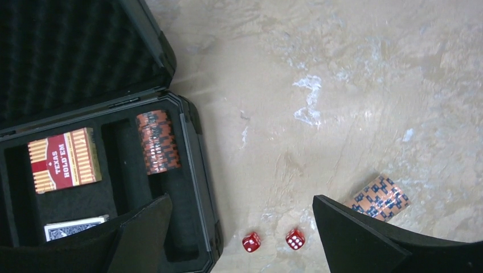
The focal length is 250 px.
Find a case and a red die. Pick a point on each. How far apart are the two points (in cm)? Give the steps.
Case: at (87, 63), depth: about 27.1 cm
Red die: at (294, 238), depth: about 29.0 cm
Difference across the image: about 30.7 cm
Depth difference = 29.0 - 27.1 = 1.9 cm
Total distance = sqrt(difference across the image^2 + depth difference^2) = sqrt(30.7^2 + 1.9^2) = 30.8 cm
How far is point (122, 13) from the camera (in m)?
0.223
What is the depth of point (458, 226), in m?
0.270
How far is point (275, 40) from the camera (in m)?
0.304
